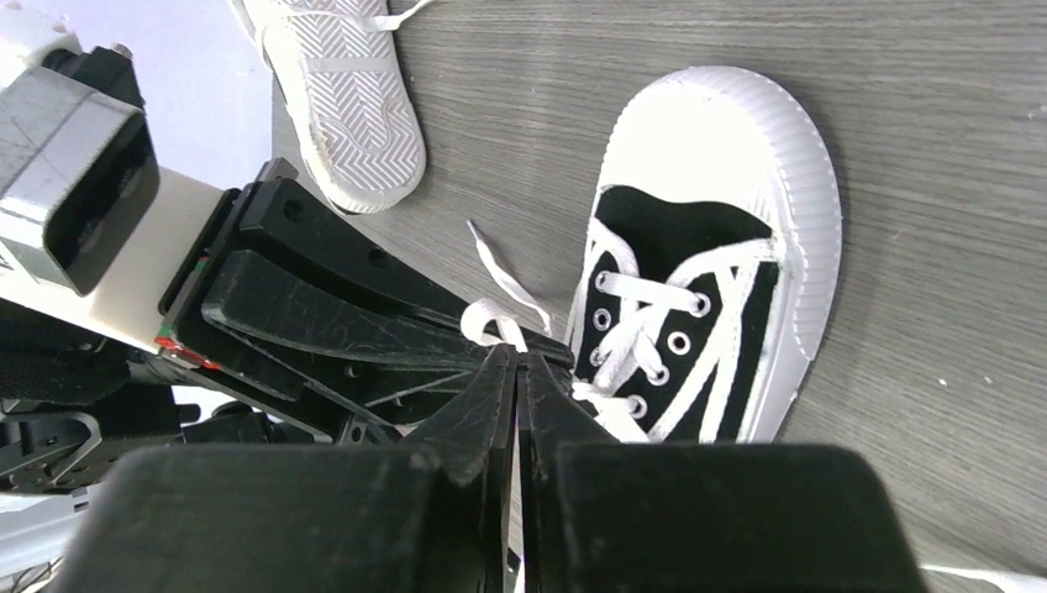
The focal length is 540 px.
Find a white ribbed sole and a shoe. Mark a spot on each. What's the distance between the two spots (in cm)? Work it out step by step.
White ribbed sole: pixel (721, 101), depth ≈ 18.2 cm
Shoe: pixel (706, 287), depth ≈ 18.8 cm
Gap in the image plane ≈ 6.3 cm
Depth gap = 18.8 - 18.2 = 0.6 cm
Total distance = sqrt(gap in the image plane^2 + depth gap^2) = sqrt(6.3^2 + 0.6^2) = 6.3 cm
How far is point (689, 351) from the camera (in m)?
0.192
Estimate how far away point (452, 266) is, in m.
0.377
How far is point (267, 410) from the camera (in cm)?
19.5
